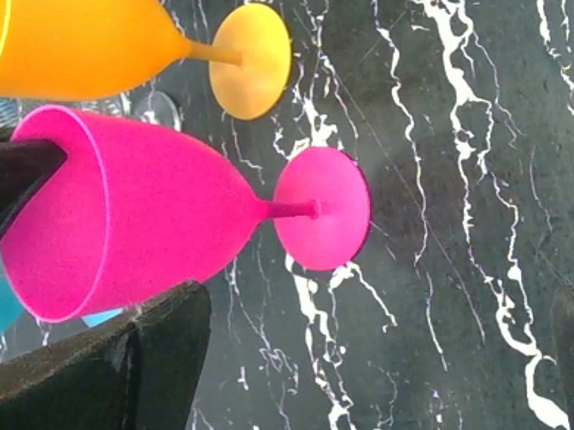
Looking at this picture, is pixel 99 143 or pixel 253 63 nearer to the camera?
pixel 99 143

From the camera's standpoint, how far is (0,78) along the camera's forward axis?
0.998ft

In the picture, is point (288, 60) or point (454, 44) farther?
point (288, 60)

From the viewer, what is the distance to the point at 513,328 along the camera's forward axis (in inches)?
12.06

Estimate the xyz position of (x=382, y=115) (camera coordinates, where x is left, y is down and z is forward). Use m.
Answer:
(-0.055, -0.057, 0.359)

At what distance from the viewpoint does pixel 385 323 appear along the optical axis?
0.361 m

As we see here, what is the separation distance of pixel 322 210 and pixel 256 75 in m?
0.103

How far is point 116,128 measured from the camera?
26.3cm

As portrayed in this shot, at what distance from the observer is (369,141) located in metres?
0.366

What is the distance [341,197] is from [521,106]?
12.1 cm

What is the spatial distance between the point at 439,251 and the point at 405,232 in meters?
0.024

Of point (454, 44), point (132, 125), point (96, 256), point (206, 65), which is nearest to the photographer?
point (132, 125)

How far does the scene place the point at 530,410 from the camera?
301 millimetres

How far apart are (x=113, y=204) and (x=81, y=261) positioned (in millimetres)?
66

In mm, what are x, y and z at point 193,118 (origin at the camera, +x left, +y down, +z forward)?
(64, -69, 472)

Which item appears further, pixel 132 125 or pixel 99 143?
pixel 132 125

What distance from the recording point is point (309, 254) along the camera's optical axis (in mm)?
397

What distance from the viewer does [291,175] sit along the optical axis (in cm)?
40.6

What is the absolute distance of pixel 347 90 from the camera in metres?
0.376

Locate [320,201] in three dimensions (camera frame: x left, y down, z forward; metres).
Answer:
(-0.022, -0.008, 0.388)

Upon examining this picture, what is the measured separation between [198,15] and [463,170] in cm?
23.7

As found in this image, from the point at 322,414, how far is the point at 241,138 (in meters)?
0.187

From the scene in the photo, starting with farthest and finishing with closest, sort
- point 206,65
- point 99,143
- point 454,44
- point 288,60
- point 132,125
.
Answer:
point 206,65 > point 288,60 > point 454,44 > point 132,125 > point 99,143
